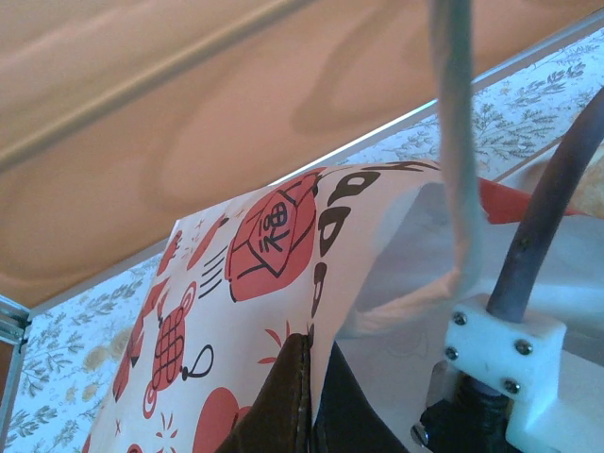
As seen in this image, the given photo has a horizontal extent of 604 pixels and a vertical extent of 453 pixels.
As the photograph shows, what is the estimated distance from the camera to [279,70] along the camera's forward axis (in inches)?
16.92

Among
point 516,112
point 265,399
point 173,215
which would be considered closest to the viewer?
point 265,399

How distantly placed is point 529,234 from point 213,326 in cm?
12.1

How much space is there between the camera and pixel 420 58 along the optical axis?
47.3 cm

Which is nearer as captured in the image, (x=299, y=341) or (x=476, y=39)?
(x=299, y=341)

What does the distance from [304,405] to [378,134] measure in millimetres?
466

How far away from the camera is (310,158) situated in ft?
1.71

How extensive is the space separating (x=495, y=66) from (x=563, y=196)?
507mm

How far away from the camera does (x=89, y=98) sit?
0.39m

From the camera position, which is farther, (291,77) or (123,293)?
(123,293)

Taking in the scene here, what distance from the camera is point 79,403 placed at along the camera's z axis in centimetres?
39.1

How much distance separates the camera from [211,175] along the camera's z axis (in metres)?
0.49

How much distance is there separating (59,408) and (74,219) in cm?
22.2

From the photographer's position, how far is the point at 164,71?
15.40 inches

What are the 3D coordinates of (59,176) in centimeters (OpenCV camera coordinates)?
(-28.5, -5.8, 42.9)

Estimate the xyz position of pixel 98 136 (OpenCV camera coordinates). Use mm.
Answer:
(-231, -101, 413)

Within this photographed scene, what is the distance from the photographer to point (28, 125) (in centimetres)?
38.3

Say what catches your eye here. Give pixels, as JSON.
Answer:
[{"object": "cord handle", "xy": [456, 142]}]
